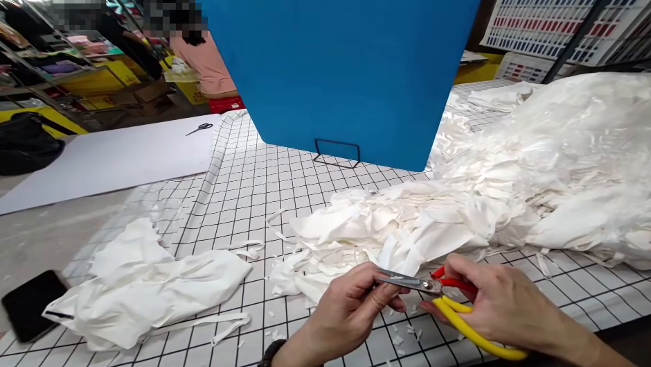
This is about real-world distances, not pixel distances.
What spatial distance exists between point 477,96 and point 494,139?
513mm

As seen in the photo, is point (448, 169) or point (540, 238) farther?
point (448, 169)

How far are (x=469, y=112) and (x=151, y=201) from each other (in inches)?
47.52

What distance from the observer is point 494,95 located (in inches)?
31.96

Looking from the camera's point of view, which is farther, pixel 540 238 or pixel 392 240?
pixel 540 238

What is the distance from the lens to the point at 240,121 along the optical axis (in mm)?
993

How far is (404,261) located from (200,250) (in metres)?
0.447

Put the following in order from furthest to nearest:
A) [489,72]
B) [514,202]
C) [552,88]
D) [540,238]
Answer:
[489,72] > [552,88] > [514,202] > [540,238]

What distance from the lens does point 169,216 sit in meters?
0.627

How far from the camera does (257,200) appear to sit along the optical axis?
62.3cm

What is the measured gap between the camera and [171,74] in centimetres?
204.0

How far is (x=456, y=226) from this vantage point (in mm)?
394

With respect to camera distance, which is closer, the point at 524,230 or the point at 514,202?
the point at 524,230

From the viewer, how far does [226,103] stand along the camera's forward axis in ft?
6.564

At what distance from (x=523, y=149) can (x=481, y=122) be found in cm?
37.8

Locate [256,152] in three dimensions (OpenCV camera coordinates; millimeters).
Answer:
(-241, -148, 809)

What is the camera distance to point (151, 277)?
47.9 cm

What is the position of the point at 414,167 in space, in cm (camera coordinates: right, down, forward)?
(25.7, -6.2, 60.0)

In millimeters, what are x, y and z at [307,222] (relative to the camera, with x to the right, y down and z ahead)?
(-35, 109, 479)

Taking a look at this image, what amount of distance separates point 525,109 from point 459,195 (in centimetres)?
46.8

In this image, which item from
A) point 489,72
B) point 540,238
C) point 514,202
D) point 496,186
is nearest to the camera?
point 540,238

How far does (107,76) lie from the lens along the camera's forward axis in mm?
2709

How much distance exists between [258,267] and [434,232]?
35.8 cm
